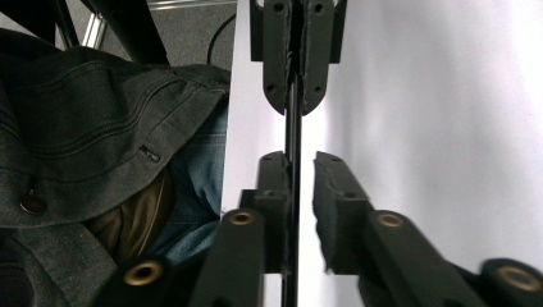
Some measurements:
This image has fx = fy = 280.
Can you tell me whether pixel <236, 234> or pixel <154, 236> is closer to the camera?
Pixel <236, 234> is closer to the camera.

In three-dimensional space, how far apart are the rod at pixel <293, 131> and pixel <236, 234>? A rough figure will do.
Estimated: 4 cm.

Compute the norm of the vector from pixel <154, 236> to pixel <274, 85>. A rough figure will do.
24 cm or so.

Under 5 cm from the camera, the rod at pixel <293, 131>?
no

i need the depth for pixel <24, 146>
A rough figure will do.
About 21 cm.

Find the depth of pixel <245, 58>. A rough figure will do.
Approximately 21 cm.

